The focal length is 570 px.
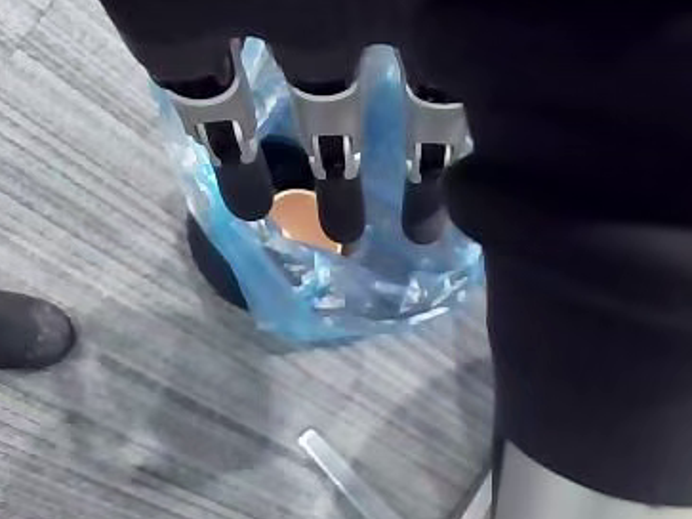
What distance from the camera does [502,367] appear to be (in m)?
0.07

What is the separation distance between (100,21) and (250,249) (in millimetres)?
370

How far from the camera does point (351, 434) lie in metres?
0.67

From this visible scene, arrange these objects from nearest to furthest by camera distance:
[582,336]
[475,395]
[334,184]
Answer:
[582,336] < [334,184] < [475,395]

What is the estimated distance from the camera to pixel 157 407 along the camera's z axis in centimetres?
60.5

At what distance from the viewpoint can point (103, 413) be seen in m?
0.59

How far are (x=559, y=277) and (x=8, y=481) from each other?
2.035 feet

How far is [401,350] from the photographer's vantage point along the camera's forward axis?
70.7 centimetres

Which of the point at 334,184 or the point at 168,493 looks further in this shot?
the point at 168,493

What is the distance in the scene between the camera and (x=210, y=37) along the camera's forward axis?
0.07m

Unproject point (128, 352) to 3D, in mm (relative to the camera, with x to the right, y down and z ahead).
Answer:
(-206, 92, 601)

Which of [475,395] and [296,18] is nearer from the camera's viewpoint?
[296,18]

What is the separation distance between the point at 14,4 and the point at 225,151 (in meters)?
0.54

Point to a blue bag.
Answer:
[370,273]

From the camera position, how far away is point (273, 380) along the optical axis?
0.65 meters

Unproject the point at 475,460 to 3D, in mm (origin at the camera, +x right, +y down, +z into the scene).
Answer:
(170, 268, 729)

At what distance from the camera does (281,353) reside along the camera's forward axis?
654mm

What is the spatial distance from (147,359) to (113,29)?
1.039 ft
